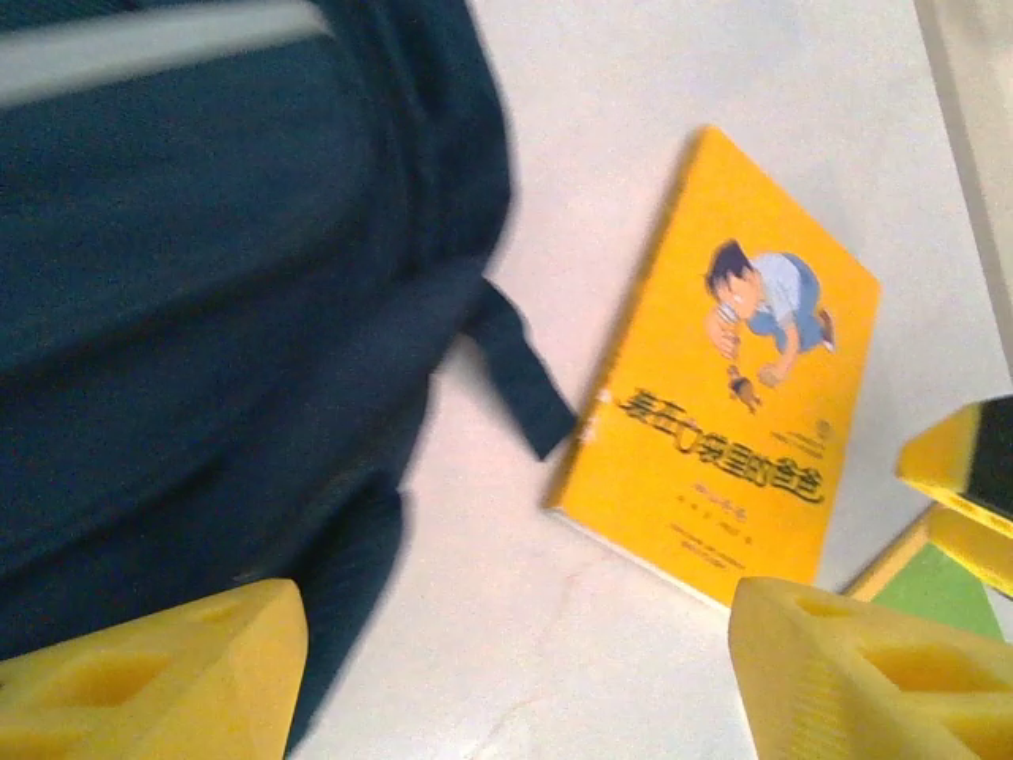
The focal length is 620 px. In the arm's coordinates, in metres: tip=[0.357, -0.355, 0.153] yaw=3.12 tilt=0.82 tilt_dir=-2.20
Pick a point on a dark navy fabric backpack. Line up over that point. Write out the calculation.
Dark navy fabric backpack: at (250, 228)
Going straight down, the gripper lands at: (371, 571)
Offset right in the image ≈ -0.033 m
Offset up in the image ≈ 0.082 m
Image right, in the arm's axes = (cos(yaw), sin(yaw)) = (cos(3.12), sin(3.12)) = (-1.000, 0.022)
Image up, in the arm's axes = (-sin(yaw), cos(yaw)) = (-0.022, -1.000)
Move = offset right × image right + offset up × image up = -0.033 × (-1.000, 0.022) + 0.082 × (-0.022, -1.000) = (0.031, -0.083) m
Target = tip + move = (0.357, -0.355) + (0.031, -0.083) = (0.388, -0.438) m
Length of the move = √(0.031² + (-0.083)²) = 0.089 m
Lined up before the move (within 0.02 m)? 0.089 ≥ 0.02, so no
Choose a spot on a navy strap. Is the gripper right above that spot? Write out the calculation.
Navy strap: at (518, 372)
Going straight down, the gripper lands at: (371, 571)
Offset right in the image ≈ 0.072 m
Offset up in the image ≈ 0.065 m
Image right, in the arm's axes = (cos(yaw), sin(yaw)) = (cos(3.12), sin(3.12)) = (-1.000, 0.022)
Image up, in the arm's axes = (-sin(yaw), cos(yaw)) = (-0.022, -1.000)
Move = offset right × image right + offset up × image up = 0.072 × (-1.000, 0.022) + 0.065 × (-0.022, -1.000) = (-0.073, -0.063) m
Target = tip + move = (0.357, -0.355) + (-0.073, -0.063) = (0.284, -0.418) m
Length of the move = √((-0.073)² + (-0.063)²) = 0.096 m
Lined up (within 0.02 m)? 0.096 ≥ 0.02, so no
